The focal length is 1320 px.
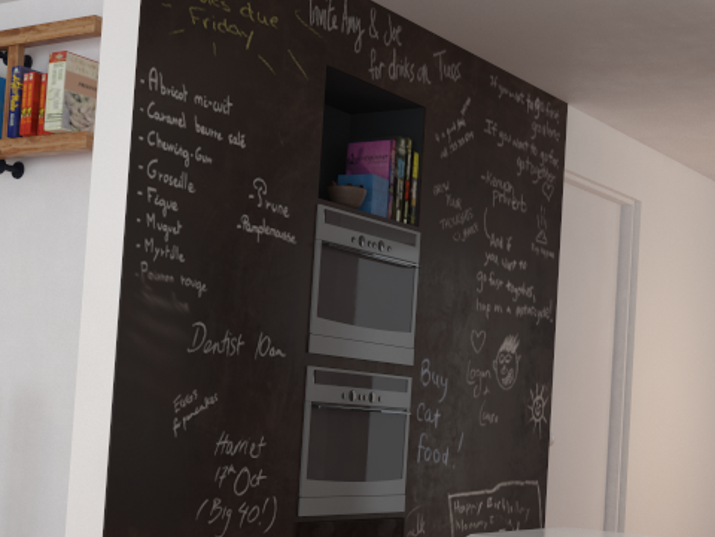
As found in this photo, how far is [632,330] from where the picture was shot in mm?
6130

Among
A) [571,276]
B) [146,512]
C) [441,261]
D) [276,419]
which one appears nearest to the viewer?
[146,512]

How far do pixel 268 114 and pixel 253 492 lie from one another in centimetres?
112

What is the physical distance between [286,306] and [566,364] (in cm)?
210

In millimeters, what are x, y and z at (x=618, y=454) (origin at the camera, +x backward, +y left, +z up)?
(-6058, -1215, -861)

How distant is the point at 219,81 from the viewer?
12.4 feet

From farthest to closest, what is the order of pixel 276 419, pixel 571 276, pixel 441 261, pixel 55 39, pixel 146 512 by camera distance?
pixel 571 276 → pixel 441 261 → pixel 55 39 → pixel 276 419 → pixel 146 512

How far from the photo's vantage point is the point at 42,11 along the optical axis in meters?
4.60

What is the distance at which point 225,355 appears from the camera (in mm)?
3772

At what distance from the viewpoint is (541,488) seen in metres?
5.33

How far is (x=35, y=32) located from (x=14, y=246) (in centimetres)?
72

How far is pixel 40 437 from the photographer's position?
4.35 meters

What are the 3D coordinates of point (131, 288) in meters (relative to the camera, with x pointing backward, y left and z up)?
(-3.48, 0.59, -0.05)

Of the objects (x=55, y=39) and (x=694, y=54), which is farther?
(x=694, y=54)

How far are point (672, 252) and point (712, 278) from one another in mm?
572

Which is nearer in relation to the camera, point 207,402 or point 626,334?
point 207,402

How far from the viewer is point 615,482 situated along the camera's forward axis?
19.8 feet

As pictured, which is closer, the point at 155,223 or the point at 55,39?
the point at 155,223

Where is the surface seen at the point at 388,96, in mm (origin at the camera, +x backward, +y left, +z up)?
(-4532, -105, 581)

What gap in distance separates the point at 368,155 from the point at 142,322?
134cm

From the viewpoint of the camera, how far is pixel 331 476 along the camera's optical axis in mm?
4158

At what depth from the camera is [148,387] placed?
11.5 ft

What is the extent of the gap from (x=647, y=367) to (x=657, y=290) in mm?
389
